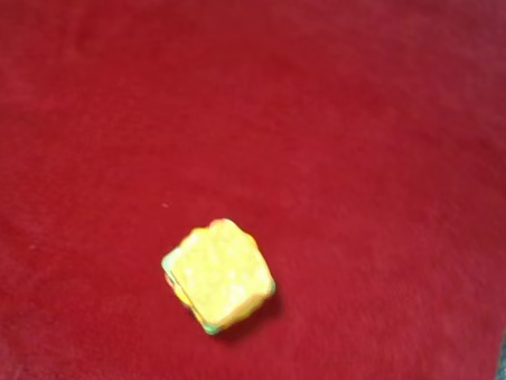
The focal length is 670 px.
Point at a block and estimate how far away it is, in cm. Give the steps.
Location: (217, 271)
Edge pixels: (188, 235), (252, 312)
Apparent size = sqrt((252 - 188)^2 + (312 - 235)^2) = 100 px
True size: about 6.0 cm
Depth = focal length * true size / apparent size = 670 * 6.0 / 100 = 40.2 cm
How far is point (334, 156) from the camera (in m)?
0.462
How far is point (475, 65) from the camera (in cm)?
49.8
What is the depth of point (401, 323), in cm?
43.6
